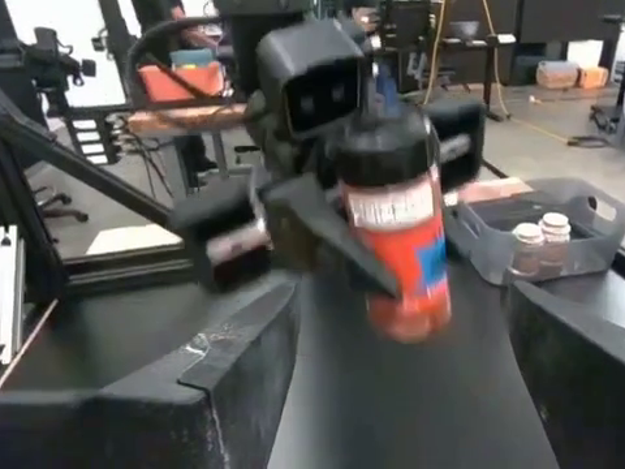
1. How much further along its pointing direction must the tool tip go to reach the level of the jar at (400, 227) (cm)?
The jar at (400, 227) lies ahead of the gripper tips, along the gripper axis, by 7.5 cm.
